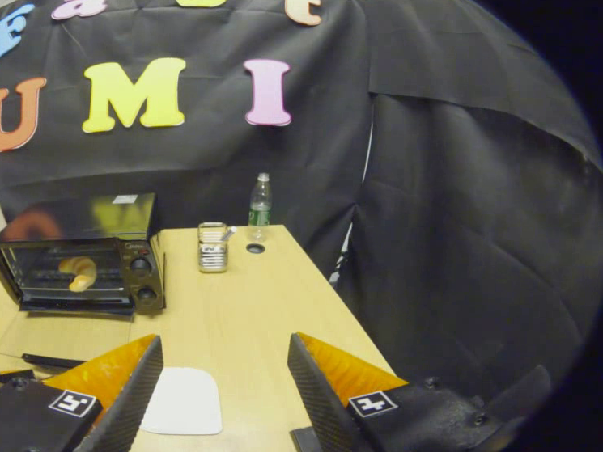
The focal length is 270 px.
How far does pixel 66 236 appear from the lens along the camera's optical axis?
30.0 cm

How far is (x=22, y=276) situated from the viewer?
0.921 ft

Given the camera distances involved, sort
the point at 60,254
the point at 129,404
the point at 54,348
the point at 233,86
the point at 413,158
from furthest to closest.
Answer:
1. the point at 413,158
2. the point at 233,86
3. the point at 60,254
4. the point at 54,348
5. the point at 129,404

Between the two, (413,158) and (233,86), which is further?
(413,158)

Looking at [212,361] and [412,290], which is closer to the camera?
[212,361]

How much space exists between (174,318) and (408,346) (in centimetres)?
88.8

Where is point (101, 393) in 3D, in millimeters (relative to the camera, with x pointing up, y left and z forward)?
(-73, 68, 55)

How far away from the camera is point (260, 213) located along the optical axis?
765 millimetres

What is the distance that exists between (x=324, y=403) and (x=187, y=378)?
361 mm

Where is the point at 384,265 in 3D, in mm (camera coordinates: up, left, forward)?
(-178, -357, 1045)

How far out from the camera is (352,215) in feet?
3.985

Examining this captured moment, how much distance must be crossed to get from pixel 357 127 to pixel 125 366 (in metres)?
1.136

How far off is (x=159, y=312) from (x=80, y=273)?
19.3cm

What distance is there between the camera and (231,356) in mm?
391

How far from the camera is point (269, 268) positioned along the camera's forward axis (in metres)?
0.677

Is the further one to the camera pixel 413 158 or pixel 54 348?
pixel 413 158

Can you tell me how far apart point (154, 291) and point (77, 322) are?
0.194 metres

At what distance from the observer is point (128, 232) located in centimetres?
36.1

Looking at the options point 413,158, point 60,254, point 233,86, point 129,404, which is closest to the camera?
point 129,404

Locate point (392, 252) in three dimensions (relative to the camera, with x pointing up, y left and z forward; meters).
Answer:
(-0.114, -0.376, 1.007)

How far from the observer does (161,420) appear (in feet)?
0.740

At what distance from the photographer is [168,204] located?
2.698ft

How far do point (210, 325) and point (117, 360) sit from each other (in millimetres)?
405
